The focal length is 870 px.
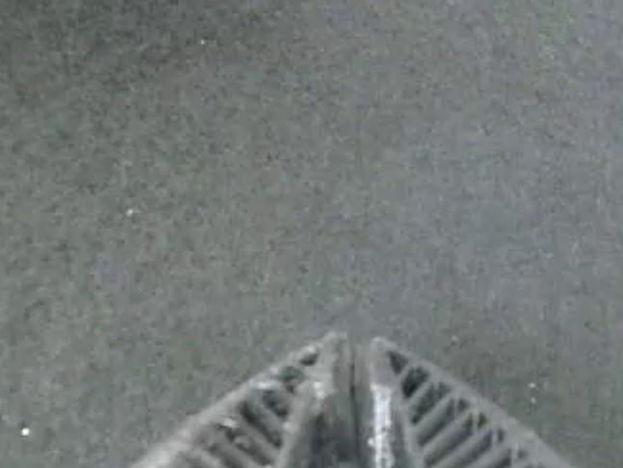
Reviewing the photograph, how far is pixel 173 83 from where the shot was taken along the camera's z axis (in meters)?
0.19

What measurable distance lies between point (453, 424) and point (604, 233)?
3.86 inches

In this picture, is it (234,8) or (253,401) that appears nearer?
(253,401)

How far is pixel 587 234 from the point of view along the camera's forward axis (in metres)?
0.19

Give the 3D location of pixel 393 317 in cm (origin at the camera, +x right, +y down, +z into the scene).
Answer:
(1.7, 1.7, 18.0)

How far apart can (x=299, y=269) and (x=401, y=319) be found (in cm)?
2.3

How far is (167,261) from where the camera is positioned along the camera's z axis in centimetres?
17.7

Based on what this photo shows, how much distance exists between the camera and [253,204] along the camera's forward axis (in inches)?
7.26

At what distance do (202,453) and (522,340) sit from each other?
0.09 meters

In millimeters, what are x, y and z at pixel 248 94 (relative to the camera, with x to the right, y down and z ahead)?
(-14, -30, 194)

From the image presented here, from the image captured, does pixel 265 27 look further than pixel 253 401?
Yes

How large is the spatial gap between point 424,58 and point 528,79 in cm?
2.6

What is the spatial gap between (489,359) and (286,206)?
0.05 meters

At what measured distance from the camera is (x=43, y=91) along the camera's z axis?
0.614 ft

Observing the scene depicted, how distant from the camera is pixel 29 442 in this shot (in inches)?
6.36

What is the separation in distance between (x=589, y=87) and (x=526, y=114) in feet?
0.07

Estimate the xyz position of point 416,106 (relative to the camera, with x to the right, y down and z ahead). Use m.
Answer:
(0.024, -0.030, 0.200)

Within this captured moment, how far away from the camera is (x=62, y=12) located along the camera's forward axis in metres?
0.20

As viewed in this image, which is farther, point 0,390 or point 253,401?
point 0,390

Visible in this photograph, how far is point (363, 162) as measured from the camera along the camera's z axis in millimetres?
192

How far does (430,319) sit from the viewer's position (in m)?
0.18
